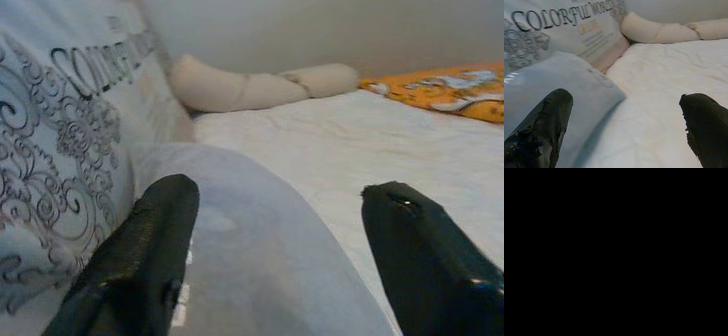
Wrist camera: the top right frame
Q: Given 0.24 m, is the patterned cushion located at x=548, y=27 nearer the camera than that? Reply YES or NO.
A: NO.
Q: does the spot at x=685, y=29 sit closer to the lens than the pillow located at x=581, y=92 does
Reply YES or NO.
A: NO.
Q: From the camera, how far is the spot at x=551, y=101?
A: 8.1 cm.
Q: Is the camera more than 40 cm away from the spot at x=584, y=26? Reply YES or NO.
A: YES.
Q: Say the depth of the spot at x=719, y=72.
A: 62.7 cm.
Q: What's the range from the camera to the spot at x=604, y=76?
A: 44.4 cm.
